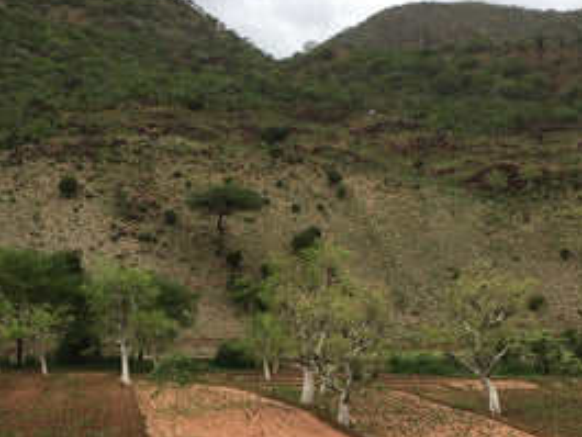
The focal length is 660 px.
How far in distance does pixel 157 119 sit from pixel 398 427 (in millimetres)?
57940

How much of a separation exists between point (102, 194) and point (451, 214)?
34259 mm

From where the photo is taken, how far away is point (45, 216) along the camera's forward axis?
182ft

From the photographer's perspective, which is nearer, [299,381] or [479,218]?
[299,381]

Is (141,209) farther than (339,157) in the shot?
No

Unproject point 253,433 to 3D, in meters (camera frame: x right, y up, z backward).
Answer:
(-1.42, -8.09, -23.80)

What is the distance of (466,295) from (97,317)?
65.0ft

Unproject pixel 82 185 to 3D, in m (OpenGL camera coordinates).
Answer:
(-19.53, 2.97, -60.27)

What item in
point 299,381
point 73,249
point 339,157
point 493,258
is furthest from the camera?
point 339,157

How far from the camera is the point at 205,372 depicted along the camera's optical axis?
38.8 metres

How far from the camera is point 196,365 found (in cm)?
3995

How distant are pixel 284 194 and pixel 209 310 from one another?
19.4 meters

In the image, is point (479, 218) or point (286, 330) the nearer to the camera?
point (286, 330)

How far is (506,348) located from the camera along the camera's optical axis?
30.6 m

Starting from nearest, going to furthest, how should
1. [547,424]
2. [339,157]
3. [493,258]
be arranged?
[547,424] → [493,258] → [339,157]

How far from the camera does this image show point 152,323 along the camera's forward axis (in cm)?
3275

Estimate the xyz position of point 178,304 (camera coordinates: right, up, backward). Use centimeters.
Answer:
(-719, -550, -4093)

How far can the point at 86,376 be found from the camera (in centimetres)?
3375

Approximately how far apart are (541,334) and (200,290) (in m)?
25.5

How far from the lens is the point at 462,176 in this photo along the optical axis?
3088 inches

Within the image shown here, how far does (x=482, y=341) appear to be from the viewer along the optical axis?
1194 inches

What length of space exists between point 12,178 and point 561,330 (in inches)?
1917

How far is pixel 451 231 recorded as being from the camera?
65386 millimetres
